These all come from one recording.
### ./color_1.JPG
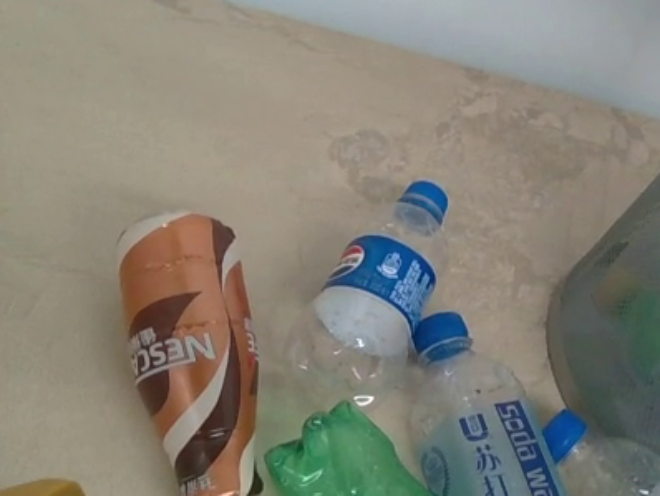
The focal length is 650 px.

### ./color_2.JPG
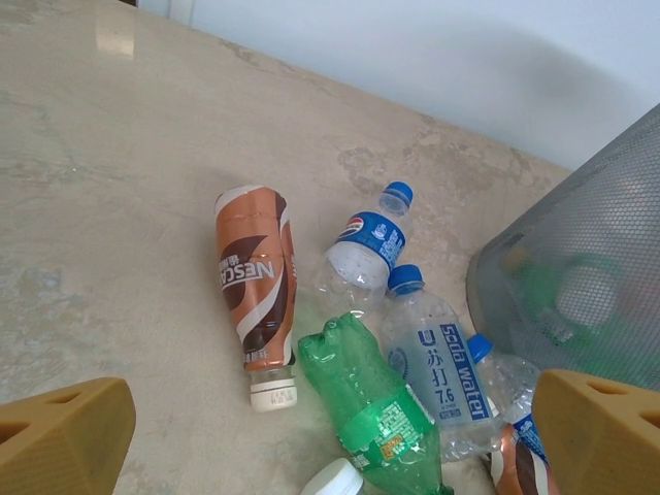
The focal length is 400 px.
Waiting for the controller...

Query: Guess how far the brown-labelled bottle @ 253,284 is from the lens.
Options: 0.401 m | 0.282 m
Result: 0.282 m
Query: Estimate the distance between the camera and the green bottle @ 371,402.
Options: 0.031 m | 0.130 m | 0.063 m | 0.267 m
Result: 0.267 m
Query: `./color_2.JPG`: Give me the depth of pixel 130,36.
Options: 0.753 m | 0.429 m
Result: 0.429 m
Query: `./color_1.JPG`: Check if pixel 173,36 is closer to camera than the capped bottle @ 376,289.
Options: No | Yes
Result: No
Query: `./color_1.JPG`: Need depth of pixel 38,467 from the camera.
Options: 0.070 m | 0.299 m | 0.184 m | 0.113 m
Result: 0.299 m
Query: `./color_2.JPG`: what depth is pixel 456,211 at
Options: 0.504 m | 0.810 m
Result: 0.504 m
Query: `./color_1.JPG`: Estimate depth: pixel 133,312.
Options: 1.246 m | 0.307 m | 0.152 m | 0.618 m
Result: 0.307 m
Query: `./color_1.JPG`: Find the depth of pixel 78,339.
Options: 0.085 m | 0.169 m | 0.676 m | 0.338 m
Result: 0.338 m
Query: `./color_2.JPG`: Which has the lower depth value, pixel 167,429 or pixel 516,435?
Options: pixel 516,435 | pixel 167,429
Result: pixel 167,429
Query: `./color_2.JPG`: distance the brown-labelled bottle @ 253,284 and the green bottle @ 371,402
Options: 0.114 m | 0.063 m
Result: 0.114 m
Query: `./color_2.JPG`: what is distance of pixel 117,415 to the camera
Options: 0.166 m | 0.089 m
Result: 0.089 m
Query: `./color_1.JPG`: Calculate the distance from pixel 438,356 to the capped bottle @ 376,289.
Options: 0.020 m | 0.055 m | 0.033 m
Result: 0.055 m
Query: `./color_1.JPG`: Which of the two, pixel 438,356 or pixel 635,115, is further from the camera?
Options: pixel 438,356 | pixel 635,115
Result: pixel 635,115
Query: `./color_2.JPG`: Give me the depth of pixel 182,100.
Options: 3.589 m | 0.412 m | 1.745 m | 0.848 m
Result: 0.412 m
